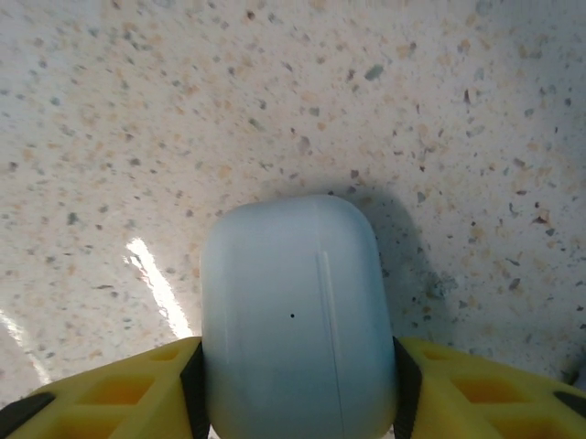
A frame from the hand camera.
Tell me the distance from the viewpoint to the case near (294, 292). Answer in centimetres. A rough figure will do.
~8 cm
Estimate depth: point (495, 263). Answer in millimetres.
~99 mm
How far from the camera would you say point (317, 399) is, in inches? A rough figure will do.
~3 in
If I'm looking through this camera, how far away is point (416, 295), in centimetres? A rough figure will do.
~10 cm
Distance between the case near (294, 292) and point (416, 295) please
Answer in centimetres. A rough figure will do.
~4 cm
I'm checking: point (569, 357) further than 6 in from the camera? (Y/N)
N
